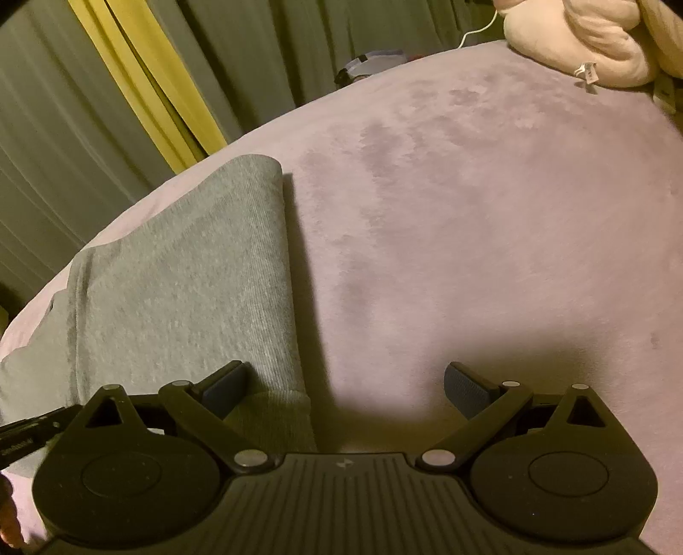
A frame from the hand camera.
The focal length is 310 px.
the spot at column 392, row 187 depth estimate (meters) = 0.26
the spot at column 509, row 73 camera distance (meters) = 0.33
Distance (the spot at column 423, row 200, the spot at column 98, row 259) (meters) = 0.35
point-to-point distance the spot at column 403, row 211–the spot at column 392, row 187 (meters) = 0.03
